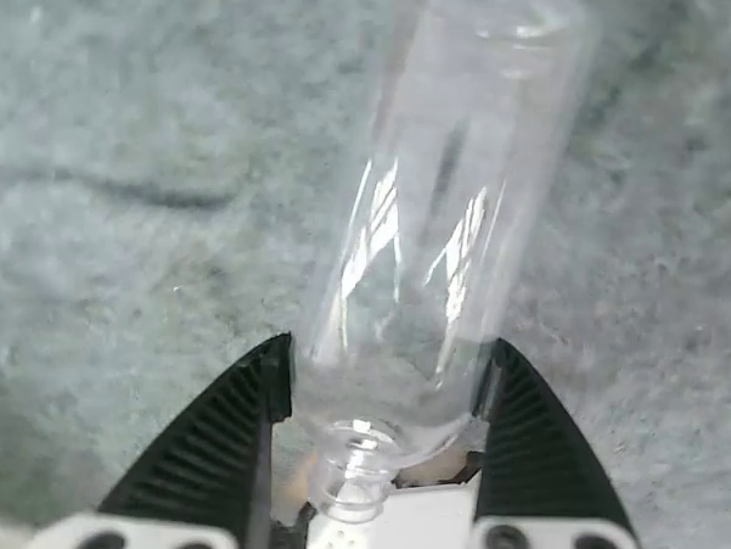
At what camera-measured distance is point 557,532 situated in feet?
0.247

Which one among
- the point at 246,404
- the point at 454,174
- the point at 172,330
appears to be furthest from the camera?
the point at 172,330

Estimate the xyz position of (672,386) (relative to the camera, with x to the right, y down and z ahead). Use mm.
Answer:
(119, 44, 211)

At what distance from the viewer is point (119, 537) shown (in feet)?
0.242

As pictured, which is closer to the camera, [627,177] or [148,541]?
[148,541]

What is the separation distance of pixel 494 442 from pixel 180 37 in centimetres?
12.8

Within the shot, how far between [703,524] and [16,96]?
327 mm

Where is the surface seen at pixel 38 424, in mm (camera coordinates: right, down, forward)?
(-134, 61, 231)

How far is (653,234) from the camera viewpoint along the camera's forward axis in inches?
6.88

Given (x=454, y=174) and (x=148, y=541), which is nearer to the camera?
(x=148, y=541)

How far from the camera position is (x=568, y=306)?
191 millimetres

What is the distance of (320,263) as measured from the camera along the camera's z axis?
0.185 metres

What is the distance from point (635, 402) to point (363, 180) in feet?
0.482

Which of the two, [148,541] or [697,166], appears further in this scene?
[697,166]

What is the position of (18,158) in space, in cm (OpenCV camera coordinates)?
(-10.4, -3.5, 16.9)

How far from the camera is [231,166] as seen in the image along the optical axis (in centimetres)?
16.7

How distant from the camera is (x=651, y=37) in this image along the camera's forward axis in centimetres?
14.3

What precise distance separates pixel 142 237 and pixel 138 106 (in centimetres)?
4.3

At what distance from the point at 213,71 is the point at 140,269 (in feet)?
0.240

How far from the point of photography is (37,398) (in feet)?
0.730

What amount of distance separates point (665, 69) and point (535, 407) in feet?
0.338

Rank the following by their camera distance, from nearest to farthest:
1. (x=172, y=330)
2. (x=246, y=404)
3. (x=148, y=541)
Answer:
(x=148, y=541) < (x=246, y=404) < (x=172, y=330)

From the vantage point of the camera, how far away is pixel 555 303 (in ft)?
0.625
